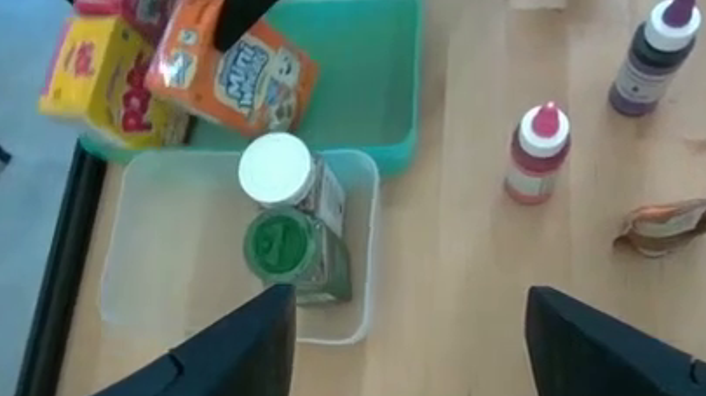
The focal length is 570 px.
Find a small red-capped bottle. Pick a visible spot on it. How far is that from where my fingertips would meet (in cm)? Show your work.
Where the fingertips would meet: pixel (409, 310), depth ≈ 11.0 cm
Small red-capped bottle: pixel (539, 138), depth ≈ 32.3 cm
Forward = object depth − fingertip depth = 32.3 − 11.0 = 21.3 cm
Right of the fingertips ≈ 9.4 cm
Down from the fingertips ≈ -6.1 cm
Straight-line distance = √(forward² + right² + down²) = √(21.3² + 9.4² + (-6.1)²) = 24.1 cm
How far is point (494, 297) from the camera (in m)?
0.40
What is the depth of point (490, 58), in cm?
45.1
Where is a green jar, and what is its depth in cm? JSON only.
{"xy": [295, 255], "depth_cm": 31.7}
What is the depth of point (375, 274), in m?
0.42
